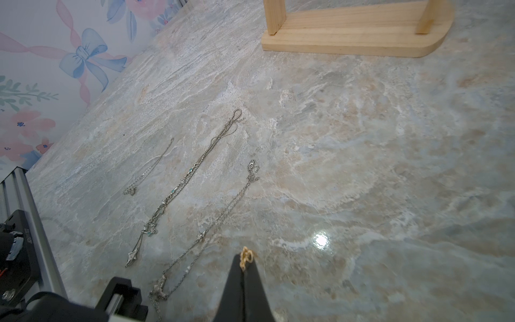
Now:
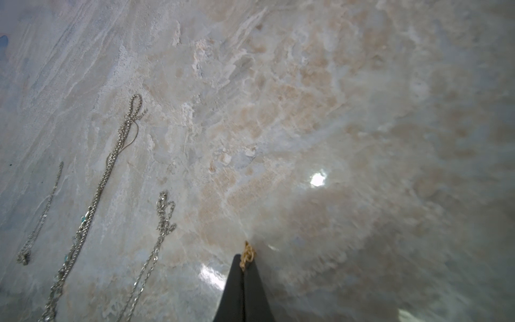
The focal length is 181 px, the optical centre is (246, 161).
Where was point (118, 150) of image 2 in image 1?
[221, 136]
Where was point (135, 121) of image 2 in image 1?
[235, 123]
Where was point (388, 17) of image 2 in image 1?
[388, 99]
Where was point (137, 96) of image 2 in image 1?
[238, 109]
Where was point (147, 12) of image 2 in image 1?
[250, 69]
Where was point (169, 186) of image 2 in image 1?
[256, 157]
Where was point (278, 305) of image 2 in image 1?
[320, 217]
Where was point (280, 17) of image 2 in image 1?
[334, 88]
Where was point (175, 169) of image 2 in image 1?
[261, 150]
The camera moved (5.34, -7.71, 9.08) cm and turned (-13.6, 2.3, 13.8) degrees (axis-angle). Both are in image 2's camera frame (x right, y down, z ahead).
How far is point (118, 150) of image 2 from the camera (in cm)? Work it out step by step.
Same point in image 1: (221, 136)
Lens distortion: small
Corrected for the turn = (221, 136) rotated by (13.6, -2.3, -13.8) degrees = (201, 98)
Disparity in x = 201 − 118 = 83 px
Pixels from centre = 201 − 246 = -45 px
Depth = (focal length × move right − pixels from centre × move ahead) / disparity = (181 × 5.34 − (-45) × 9.08) / 83 = (966.54 − (-408.6)) / 83 = 1375.14 / 83 = 16.6 cm
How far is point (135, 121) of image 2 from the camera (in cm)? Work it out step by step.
Same point in image 1: (235, 123)
Lens distortion: small
Corrected for the turn = (235, 123) rotated by (13.6, -2.3, -13.8) degrees = (212, 80)
Disparity in x = 212 − 135 = 77 px
Pixels from centre = 212 − 246 = -34 px
Depth = (focal length × move right − pixels from centre × move ahead) / disparity = (181 × 5.34 − (-34) × 9.08) / 77 = (966.54 − (-308.72)) / 77 = 1275.26 / 77 = 16.6 cm
